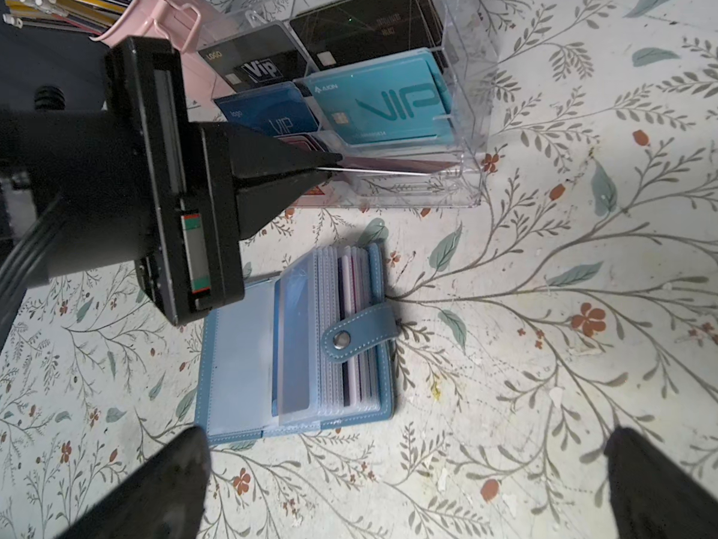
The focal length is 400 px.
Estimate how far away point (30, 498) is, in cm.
39.6
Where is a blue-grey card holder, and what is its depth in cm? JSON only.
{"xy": [273, 337], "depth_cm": 28.4}
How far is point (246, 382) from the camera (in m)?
0.28
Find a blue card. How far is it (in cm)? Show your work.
Position in the image: (385, 99)
Endpoints: (369, 61), (388, 141)
Size in pixels = sqrt((388 - 369)**2 + (141 - 61)**2) = 82 px
Physical size ~ 5.1 cm
Depth = focal length * physical size / size in pixels = 400 * 5.1 / 82 = 24.9 cm
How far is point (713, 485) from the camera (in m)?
0.16
